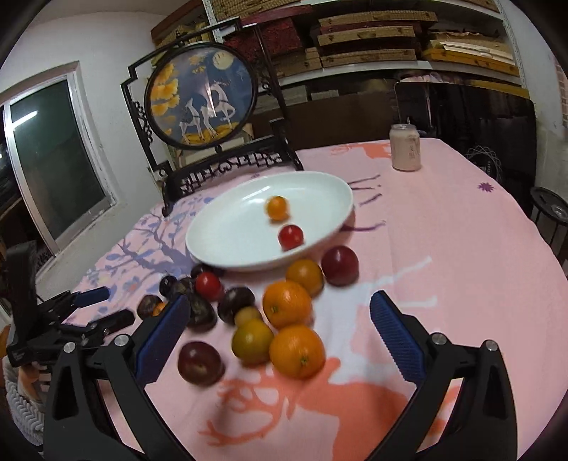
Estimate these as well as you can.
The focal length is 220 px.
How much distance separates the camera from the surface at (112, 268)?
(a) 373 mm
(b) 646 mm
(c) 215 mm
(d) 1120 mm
a

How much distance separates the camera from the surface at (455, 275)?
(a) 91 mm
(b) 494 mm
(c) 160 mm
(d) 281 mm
c

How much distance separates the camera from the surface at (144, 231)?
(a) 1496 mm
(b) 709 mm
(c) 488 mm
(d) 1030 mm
c

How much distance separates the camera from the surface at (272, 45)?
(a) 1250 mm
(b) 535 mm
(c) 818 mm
c

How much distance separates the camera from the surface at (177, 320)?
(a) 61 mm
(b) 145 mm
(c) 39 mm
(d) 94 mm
d

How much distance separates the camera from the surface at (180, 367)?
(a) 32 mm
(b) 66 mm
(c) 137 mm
c

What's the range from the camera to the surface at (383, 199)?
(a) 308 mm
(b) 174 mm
a

